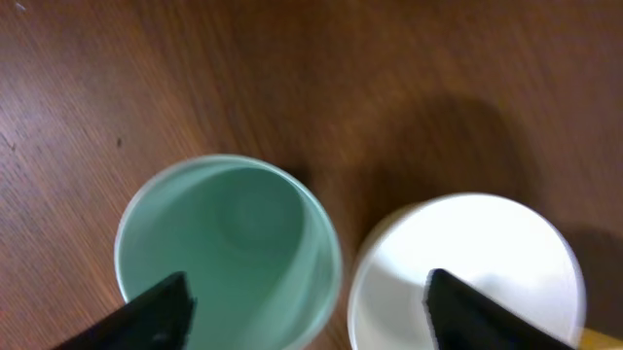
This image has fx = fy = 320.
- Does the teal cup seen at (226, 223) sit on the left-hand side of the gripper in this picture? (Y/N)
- Y
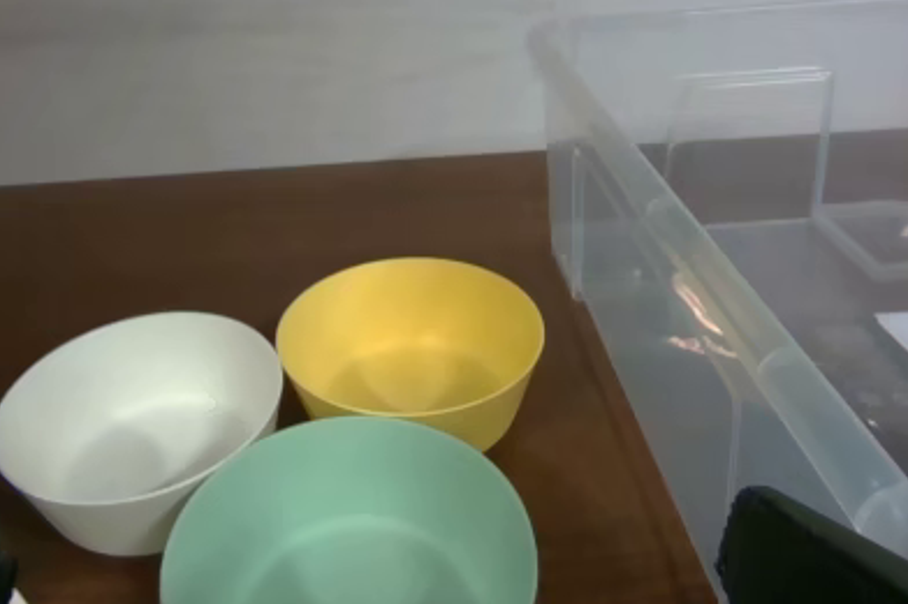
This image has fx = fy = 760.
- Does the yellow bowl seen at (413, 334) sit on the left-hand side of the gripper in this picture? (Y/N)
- N
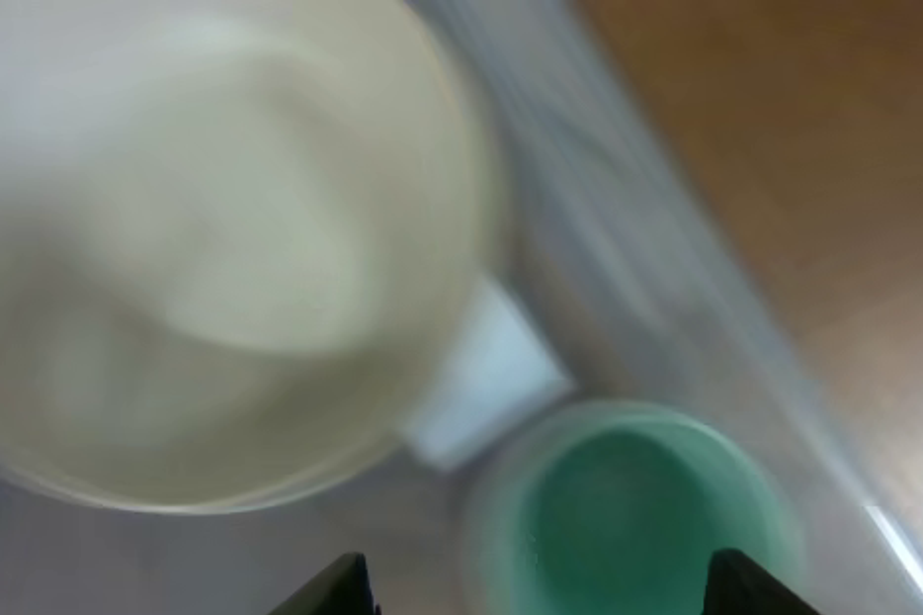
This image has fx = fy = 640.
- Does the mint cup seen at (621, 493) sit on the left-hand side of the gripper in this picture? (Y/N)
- N
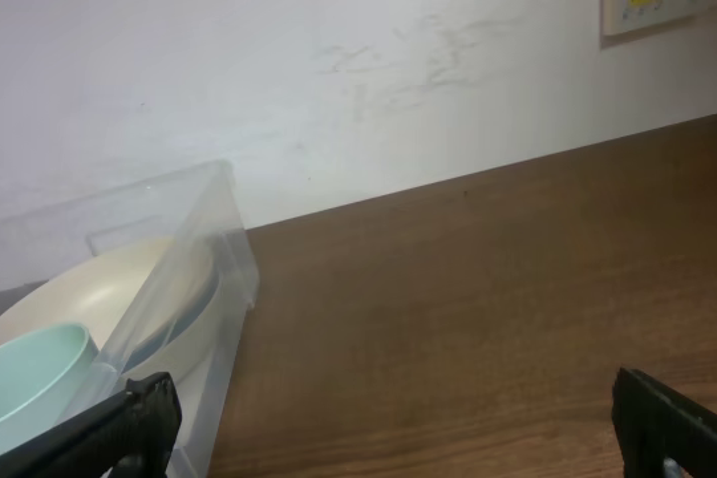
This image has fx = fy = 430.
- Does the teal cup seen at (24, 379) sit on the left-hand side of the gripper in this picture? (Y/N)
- Y
